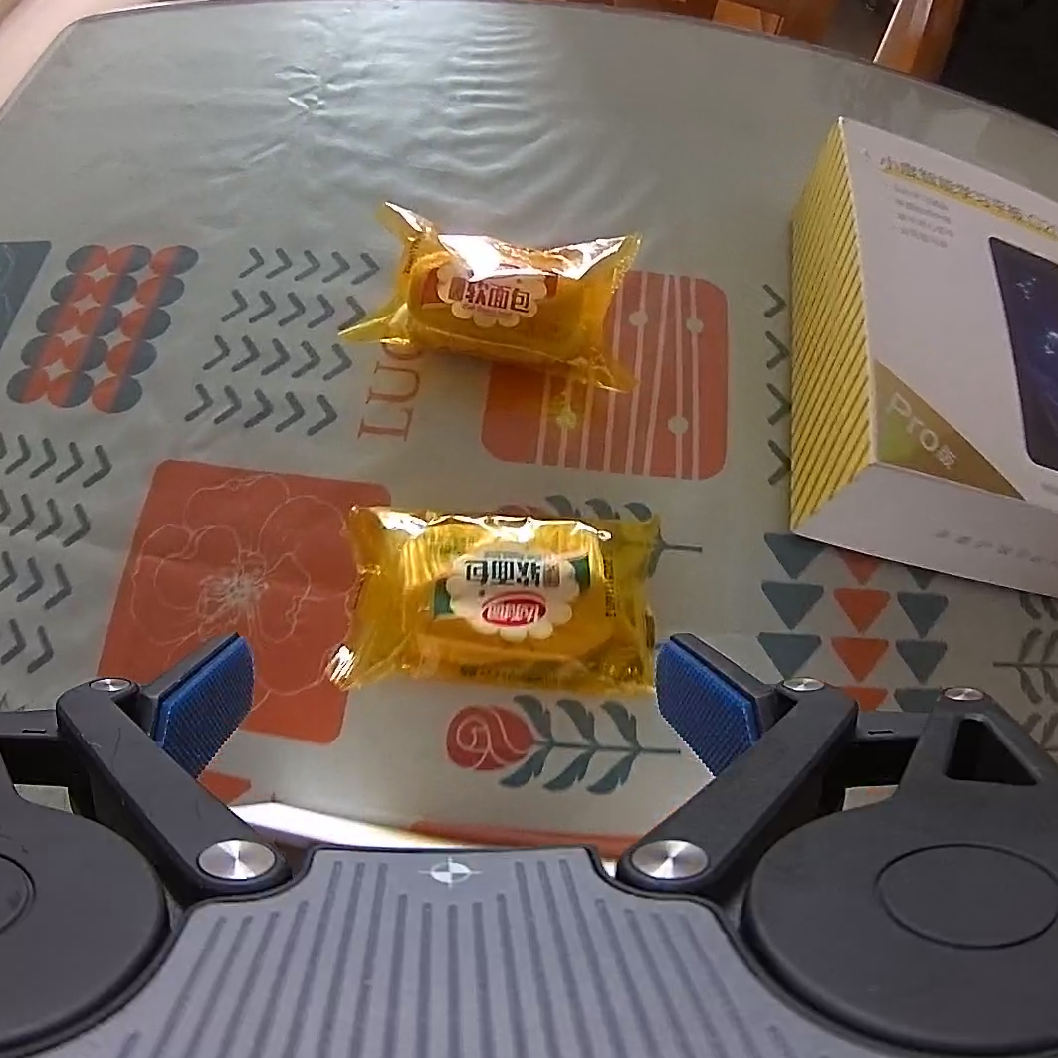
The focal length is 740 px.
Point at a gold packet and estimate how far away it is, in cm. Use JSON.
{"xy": [459, 598], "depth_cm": 22.8}
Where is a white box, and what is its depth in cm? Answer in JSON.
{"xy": [1012, 401], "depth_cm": 21.7}
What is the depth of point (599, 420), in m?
0.297
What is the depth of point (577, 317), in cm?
27.5
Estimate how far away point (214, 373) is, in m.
0.311
